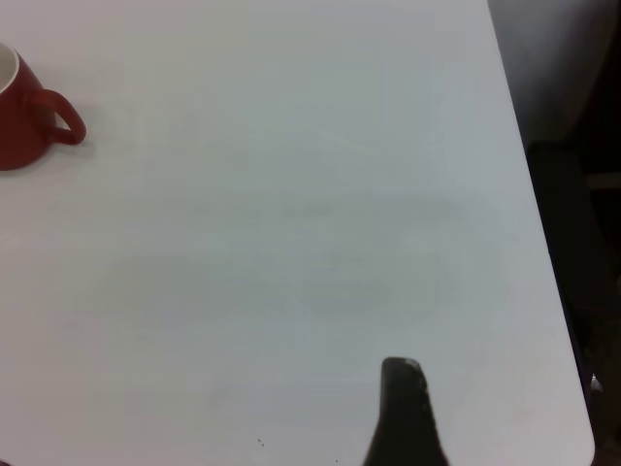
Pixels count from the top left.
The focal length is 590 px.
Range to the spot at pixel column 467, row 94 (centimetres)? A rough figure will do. 60 centimetres or so.
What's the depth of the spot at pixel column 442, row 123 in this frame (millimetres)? Maybe 585 millimetres.
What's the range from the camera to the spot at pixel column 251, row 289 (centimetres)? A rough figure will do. That's 49 centimetres.
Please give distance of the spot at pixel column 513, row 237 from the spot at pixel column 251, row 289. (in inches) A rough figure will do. About 9 inches apart.
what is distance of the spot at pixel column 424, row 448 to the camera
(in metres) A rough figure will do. I'd estimate 0.09 metres.
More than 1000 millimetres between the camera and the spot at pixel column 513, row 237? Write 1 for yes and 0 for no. 0
